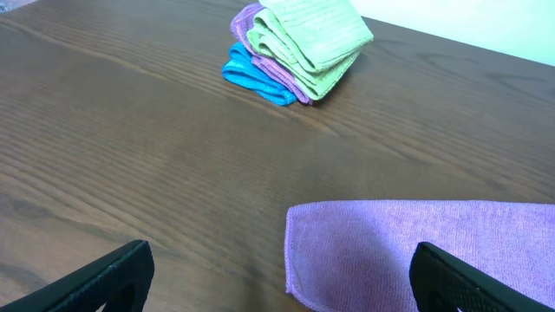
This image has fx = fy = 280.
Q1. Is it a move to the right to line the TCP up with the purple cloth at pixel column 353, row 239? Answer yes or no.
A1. Yes.

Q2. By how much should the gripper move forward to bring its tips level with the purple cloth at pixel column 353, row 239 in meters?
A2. 0.093

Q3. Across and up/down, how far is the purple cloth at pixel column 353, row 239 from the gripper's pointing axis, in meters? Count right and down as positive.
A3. (0.057, 0.078)

